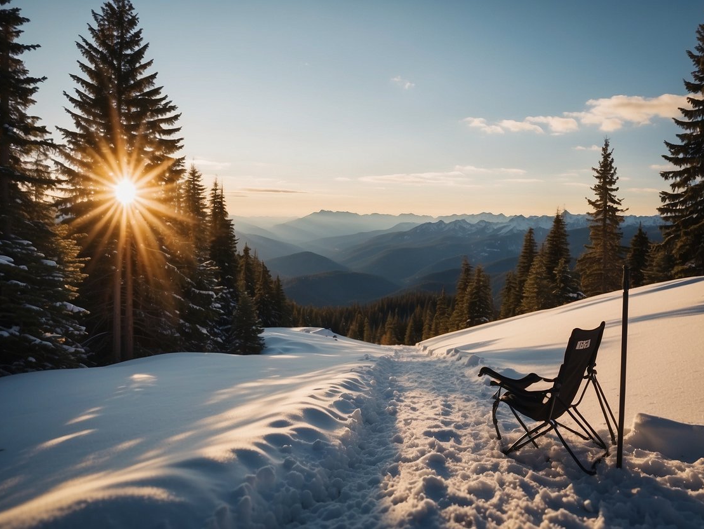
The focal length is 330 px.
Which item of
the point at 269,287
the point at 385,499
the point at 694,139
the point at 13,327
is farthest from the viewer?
the point at 269,287

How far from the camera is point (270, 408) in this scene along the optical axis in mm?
5366

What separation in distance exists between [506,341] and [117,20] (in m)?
21.1

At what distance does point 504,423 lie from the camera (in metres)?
5.06

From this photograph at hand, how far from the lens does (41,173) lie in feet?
44.4

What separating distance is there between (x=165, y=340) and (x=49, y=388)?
10.2 metres

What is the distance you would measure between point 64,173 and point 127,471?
15.8 meters

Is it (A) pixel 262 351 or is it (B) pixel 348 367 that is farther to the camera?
(A) pixel 262 351

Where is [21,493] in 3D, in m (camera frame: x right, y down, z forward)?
(-3.05, 2.11, 3.18)

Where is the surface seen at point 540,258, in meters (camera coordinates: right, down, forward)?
(19.17, -0.58, 33.24)

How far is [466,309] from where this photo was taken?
39014mm

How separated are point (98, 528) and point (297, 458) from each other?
75.3 inches

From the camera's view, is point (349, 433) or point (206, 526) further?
point (349, 433)

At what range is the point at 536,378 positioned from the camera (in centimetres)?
437

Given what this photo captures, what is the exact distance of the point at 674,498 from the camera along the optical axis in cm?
294

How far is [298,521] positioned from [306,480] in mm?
419

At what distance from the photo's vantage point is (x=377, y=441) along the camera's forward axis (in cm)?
479

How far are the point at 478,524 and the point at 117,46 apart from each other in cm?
2099

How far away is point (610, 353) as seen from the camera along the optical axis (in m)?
6.47

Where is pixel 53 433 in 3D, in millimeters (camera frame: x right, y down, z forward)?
(-4074, 2306, 4690)

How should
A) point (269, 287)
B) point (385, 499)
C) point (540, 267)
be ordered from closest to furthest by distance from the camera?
1. point (385, 499)
2. point (540, 267)
3. point (269, 287)

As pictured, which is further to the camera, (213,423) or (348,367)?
(348,367)

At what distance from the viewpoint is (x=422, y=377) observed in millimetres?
8638
